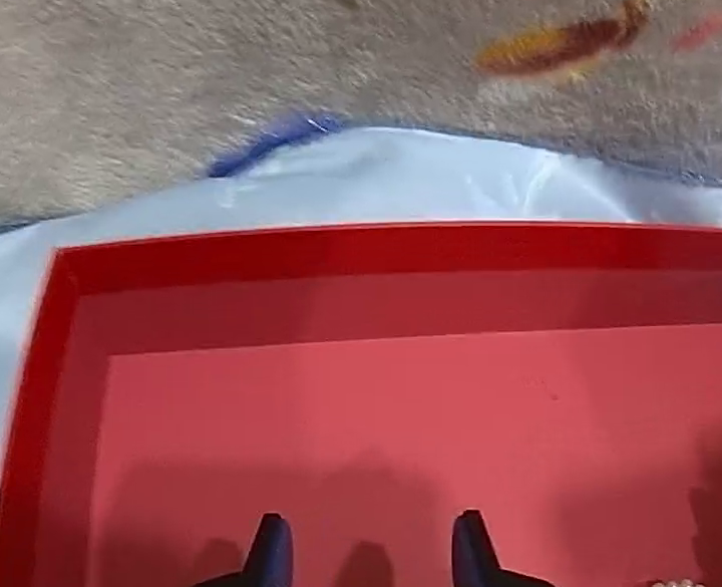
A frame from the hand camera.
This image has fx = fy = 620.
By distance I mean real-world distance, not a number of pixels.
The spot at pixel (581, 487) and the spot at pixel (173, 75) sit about one hundred ninety-two millimetres from each other.
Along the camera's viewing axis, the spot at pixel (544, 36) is one hundred eighty-four millimetres out.
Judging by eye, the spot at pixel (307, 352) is one hundred ninety millimetres from the camera.
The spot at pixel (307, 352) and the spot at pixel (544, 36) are one hundred twenty-eight millimetres apart.
